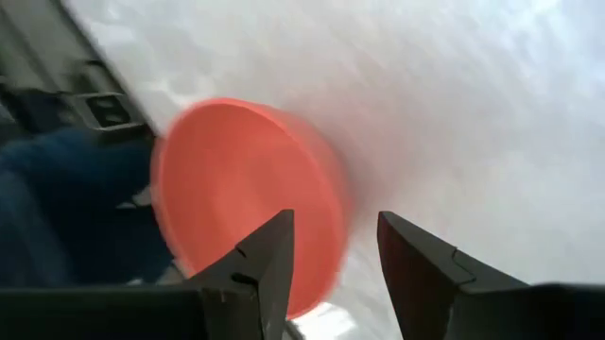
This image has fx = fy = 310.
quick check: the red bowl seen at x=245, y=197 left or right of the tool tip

Left

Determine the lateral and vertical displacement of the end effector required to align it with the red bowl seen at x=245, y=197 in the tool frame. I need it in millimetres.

Left 62 mm / down 56 mm

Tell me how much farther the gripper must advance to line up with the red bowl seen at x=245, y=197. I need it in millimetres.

139 mm

